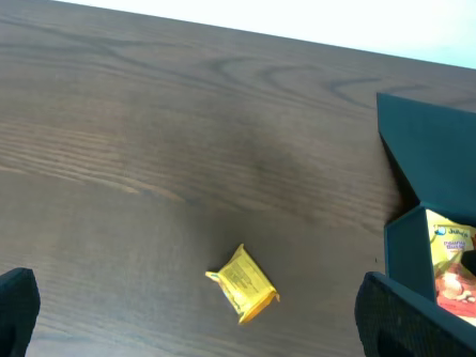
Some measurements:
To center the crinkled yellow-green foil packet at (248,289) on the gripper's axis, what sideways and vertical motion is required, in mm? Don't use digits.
Right: sixty-one millimetres; down: two hundred twenty-six millimetres
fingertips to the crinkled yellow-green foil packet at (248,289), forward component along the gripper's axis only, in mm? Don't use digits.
Two hundred nineteen millimetres
